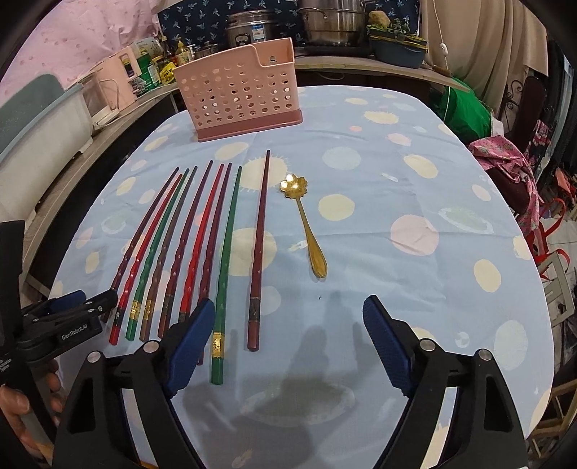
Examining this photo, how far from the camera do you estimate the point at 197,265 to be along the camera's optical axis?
193mm

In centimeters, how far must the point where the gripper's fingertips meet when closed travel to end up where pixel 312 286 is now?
4.3

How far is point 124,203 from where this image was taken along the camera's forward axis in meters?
0.277

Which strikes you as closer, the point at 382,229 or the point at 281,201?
the point at 382,229

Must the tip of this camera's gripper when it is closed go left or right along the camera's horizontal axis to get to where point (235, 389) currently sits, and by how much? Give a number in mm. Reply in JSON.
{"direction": "left", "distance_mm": 40}

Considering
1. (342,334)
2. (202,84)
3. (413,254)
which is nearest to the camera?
(342,334)

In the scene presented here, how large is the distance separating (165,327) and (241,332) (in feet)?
0.227

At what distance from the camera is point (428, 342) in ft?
0.226

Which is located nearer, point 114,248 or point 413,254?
point 413,254

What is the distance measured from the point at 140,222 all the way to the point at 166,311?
0.475ft

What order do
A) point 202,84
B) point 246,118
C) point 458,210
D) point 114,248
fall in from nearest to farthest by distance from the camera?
point 458,210 < point 114,248 < point 202,84 < point 246,118

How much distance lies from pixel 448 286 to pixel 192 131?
1.571 feet

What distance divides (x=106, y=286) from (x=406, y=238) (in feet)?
1.059

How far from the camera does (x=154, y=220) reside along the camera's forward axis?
0.781 feet

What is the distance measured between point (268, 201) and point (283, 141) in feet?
0.397

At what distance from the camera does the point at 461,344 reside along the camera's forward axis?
0.121 m

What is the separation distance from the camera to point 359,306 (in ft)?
0.507

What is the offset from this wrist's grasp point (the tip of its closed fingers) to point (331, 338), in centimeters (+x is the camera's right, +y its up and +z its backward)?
(2.8, -3.0, -1.5)

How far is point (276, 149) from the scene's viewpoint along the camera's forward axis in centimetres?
28.4

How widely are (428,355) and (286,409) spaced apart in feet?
0.340

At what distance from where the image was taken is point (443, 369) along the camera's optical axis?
5.4cm

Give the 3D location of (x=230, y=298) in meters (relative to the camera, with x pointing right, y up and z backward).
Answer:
(-0.048, -0.045, -0.172)

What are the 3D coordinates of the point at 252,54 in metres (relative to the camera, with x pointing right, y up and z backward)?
(-0.051, 0.260, -0.224)

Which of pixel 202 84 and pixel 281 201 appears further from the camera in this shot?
pixel 202 84

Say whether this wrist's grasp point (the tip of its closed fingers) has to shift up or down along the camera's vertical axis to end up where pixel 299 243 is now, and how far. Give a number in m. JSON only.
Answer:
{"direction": "up", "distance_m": 0.036}

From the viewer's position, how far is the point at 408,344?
0.234 feet

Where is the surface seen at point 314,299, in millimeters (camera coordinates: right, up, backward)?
(18, -42, -163)
